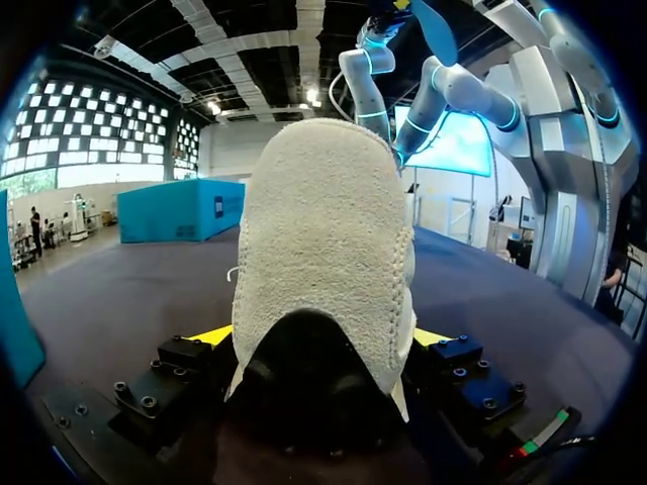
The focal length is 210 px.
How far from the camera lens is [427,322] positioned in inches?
6.28

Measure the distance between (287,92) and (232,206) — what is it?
600.8cm

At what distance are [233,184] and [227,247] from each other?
1.005 ft

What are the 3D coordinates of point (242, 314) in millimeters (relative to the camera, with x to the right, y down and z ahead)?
(-25, 21, 61)

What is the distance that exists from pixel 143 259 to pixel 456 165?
2.270 metres

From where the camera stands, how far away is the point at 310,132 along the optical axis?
6.6 cm

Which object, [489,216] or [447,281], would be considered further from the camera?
[489,216]

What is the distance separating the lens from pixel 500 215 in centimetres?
219.2

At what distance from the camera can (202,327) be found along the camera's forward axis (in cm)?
14.4

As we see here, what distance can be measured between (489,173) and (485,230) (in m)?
1.384

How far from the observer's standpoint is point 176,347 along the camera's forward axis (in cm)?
6.0

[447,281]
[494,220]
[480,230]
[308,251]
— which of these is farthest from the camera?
[480,230]

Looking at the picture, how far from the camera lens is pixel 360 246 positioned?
59 mm

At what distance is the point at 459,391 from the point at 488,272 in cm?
32.3

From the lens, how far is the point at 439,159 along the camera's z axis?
170.4 centimetres

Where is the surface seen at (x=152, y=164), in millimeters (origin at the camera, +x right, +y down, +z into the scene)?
(-4689, -2311, 4191)

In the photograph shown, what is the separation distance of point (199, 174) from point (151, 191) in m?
6.768

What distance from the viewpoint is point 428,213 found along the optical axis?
363.0 centimetres

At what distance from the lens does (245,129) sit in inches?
229.43

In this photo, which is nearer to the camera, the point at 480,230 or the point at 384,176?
the point at 384,176

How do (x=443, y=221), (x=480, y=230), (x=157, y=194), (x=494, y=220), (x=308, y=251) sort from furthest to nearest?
(x=443, y=221)
(x=480, y=230)
(x=494, y=220)
(x=157, y=194)
(x=308, y=251)

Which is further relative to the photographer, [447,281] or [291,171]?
[447,281]

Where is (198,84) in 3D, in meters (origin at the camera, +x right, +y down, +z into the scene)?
(-3.092, -4.108, 3.506)
